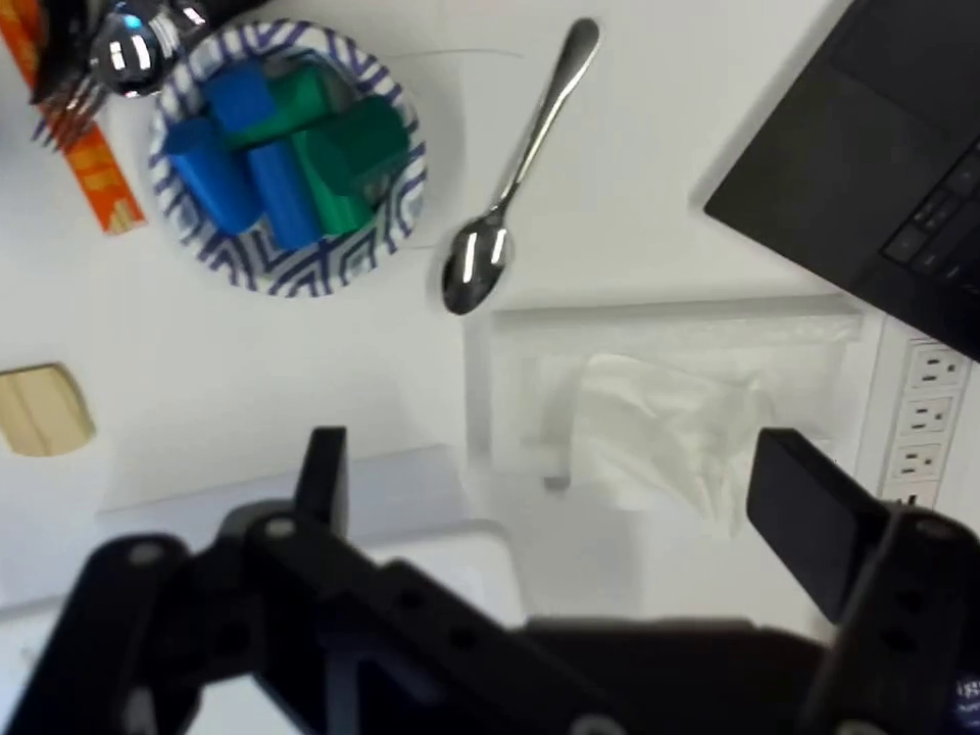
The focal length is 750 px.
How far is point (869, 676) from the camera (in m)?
0.076
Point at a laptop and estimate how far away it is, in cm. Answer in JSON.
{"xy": [888, 182], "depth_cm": 44.0}
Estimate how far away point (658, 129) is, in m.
0.434
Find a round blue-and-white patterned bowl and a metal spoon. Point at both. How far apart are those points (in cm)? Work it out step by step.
Round blue-and-white patterned bowl: pixel (312, 272), depth: about 44.2 cm
Metal spoon: pixel (480, 248), depth: about 46.5 cm
Offset in the image plane: about 10.3 cm
Depth offset = 46.5 - 44.2 = 2.3 cm
Straight-line distance = sqrt(offset in the image plane^2 + depth offset^2) = sqrt(10.3^2 + 2.3^2) = 10.6 cm
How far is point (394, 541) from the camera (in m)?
0.565
